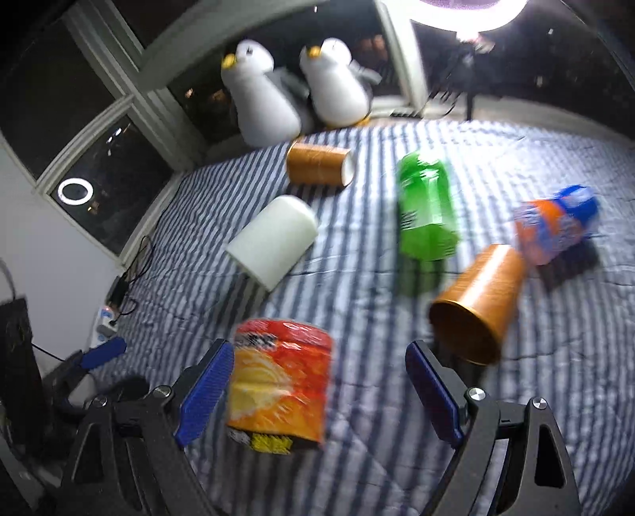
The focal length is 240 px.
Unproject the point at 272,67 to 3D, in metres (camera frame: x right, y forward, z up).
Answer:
(-0.097, 0.371, 0.436)

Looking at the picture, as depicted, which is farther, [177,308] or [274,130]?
[274,130]

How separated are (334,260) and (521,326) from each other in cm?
21.8

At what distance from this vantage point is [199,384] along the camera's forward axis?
83mm

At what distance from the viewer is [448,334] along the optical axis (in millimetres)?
187

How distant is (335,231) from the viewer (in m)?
0.307

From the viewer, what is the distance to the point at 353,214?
1.021 ft

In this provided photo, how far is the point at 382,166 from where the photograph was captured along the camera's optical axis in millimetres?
342

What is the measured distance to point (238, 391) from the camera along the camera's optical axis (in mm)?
154

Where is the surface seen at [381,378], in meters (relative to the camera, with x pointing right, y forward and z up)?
(0.055, 0.199, -0.092)

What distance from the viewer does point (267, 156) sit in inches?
18.99

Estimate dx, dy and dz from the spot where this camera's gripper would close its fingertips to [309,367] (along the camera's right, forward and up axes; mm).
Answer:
(-8, 34, -28)

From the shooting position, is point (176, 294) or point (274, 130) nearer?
point (176, 294)

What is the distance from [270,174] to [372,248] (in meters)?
0.285

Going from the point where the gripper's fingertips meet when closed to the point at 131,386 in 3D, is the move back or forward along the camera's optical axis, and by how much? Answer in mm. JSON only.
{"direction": "back", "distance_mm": 18}

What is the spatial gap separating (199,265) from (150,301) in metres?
0.141

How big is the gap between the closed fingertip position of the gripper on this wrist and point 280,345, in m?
0.046

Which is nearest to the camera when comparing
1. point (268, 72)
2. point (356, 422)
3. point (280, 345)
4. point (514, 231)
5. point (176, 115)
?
point (280, 345)

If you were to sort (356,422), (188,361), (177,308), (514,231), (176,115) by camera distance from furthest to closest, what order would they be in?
1. (176,115)
2. (177,308)
3. (188,361)
4. (514,231)
5. (356,422)

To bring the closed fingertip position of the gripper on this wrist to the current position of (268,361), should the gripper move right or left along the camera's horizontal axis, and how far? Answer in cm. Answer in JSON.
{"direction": "left", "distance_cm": 3.6}

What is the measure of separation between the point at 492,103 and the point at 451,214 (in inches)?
17.79

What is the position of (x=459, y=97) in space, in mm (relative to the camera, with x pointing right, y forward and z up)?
(290, 342, 365)

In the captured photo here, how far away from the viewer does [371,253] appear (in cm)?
27.2

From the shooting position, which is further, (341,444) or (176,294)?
(176,294)

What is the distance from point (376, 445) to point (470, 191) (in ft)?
1.017

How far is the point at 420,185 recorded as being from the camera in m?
0.222

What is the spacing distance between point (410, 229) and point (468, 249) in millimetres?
82
